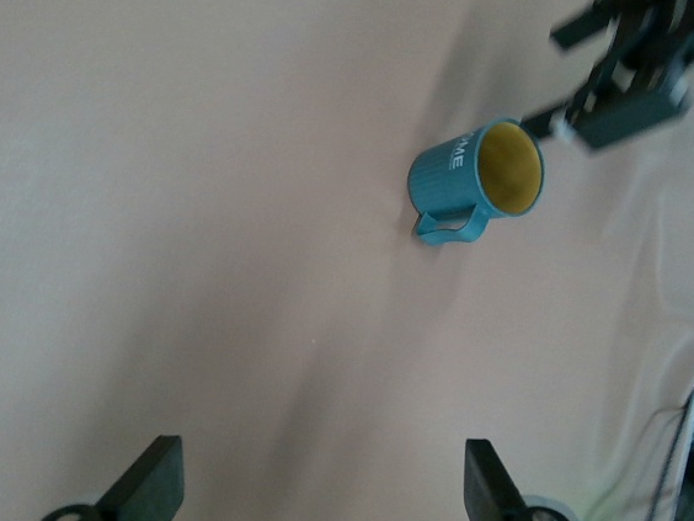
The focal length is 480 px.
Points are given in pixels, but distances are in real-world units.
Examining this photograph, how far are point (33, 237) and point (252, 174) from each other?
6.16 inches

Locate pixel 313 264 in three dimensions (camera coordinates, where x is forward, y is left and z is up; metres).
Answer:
(0.405, 0.029, -0.003)

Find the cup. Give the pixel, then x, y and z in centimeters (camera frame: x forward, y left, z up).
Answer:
(476, 179), at (37.4, -10.2, 6.4)

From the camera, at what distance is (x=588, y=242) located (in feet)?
1.90

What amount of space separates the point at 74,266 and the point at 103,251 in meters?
0.02

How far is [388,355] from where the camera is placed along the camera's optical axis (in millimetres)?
437

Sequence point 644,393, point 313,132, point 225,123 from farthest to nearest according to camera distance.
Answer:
point 644,393 → point 313,132 → point 225,123

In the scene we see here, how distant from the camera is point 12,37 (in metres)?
0.31

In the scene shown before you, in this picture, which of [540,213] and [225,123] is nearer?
[225,123]

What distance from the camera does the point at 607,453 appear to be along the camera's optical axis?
58.3 centimetres

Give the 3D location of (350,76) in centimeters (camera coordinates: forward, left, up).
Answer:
(42.9, -0.3, 16.5)

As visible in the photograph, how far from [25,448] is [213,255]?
0.568 feet

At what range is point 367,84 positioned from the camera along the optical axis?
17.24 inches

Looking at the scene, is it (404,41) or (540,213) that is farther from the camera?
(540,213)

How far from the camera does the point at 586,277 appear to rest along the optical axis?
575 millimetres

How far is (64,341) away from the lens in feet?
1.04

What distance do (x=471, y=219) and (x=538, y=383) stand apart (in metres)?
0.25

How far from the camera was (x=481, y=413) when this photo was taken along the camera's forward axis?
1.602 feet
